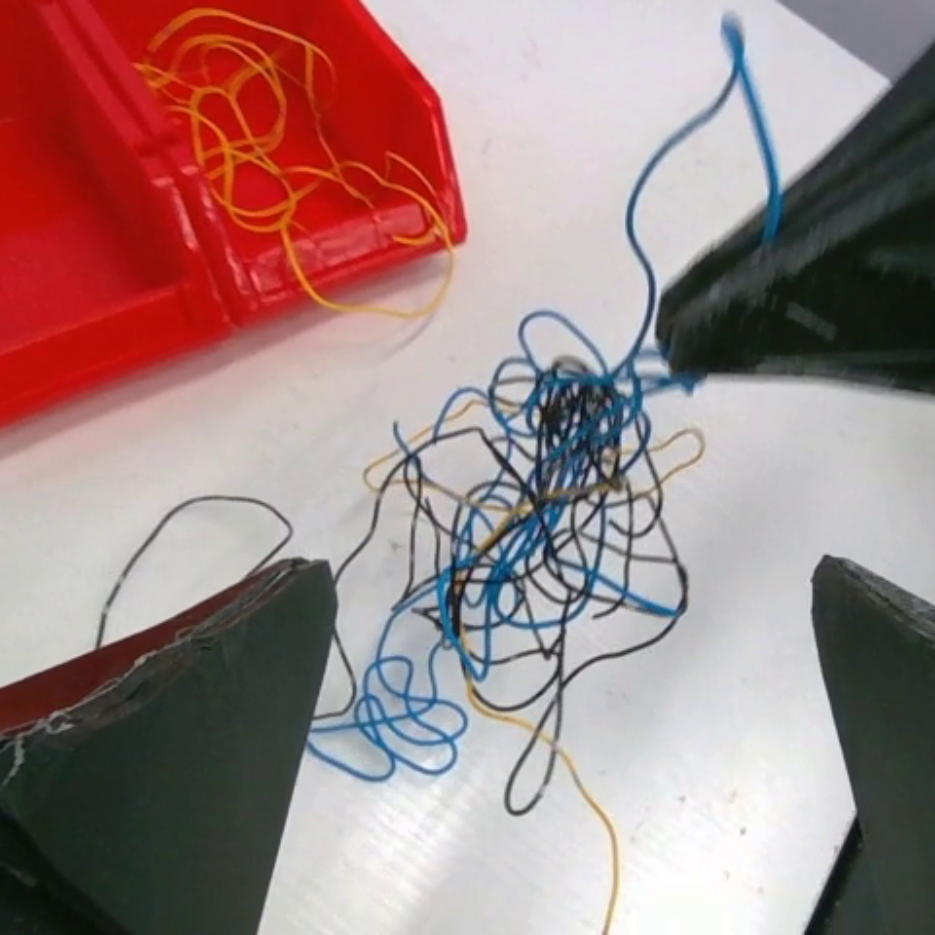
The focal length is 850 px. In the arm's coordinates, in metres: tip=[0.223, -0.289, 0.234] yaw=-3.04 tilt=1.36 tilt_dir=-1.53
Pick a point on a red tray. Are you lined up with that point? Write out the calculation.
Red tray: at (18, 244)
Where the gripper would land, going straight down: (430, 766)
Error right in the picture: about -0.205 m
Error up in the picture: about 0.212 m
Picture right, in the arm's axes = (cos(yaw), sin(yaw)) = (cos(-3.04), sin(-3.04)) = (-0.995, -0.101)
Picture up, in the arm's axes = (-sin(yaw), cos(yaw)) = (0.101, -0.995)
Move = error right * picture right + error up * picture up = -0.205 * (-0.995, -0.101) + 0.212 * (0.101, -0.995) = (0.225, -0.190) m
Goal = tip + move = (0.223, -0.289) + (0.225, -0.190) = (0.448, -0.479) m
Length of the move = sqrt(0.225^2 + (-0.190)^2) = 0.294 m
Lined up (within 0.02 m)? 0.294 >= 0.02, so no
